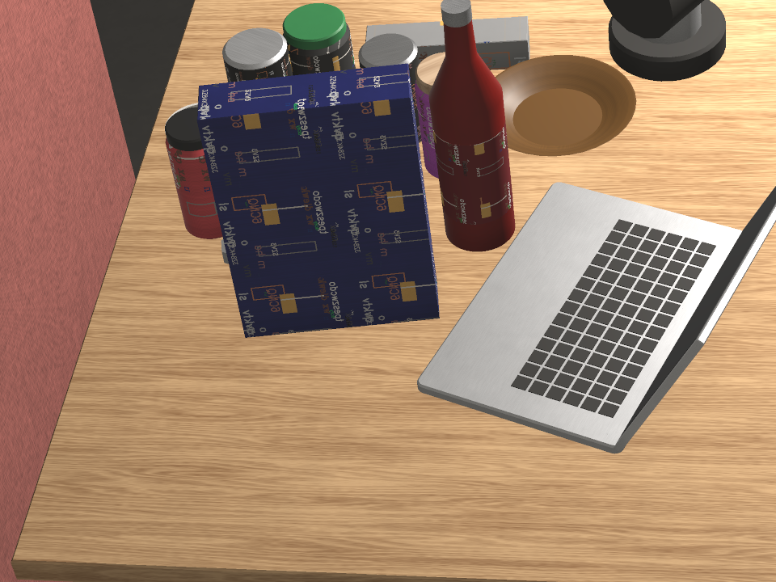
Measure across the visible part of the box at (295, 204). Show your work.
Actual size ≈ 20.5 cm
Edges: (218, 215), (423, 188)
Apparent size = √((423 − 218)² + (215 − 188)²) = 207 px
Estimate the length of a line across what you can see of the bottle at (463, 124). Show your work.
Actual size ≈ 7.4 cm
Edges: (432, 128), (504, 121)
Apparent size = √((504 − 432)² + (128 − 121)²) = 72 px
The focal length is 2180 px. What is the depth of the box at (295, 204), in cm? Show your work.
Distance = focal length × actual size / apparent size = 2180 × 20.5 / 207 = 215.9 cm
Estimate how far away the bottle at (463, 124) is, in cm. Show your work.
Distance = focal length × actual size / apparent size = 2180 × 7.4 / 72 = 224.1 cm
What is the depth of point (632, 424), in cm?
206.0
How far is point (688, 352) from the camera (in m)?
1.952
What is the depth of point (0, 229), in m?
2.649
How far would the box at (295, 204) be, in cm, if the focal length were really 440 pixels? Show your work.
Distance = focal length × actual size / apparent size = 440 × 20.5 / 207 = 43.6 cm
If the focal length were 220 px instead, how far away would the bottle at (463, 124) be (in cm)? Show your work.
Distance = focal length × actual size / apparent size = 220 × 7.4 / 72 = 22.6 cm
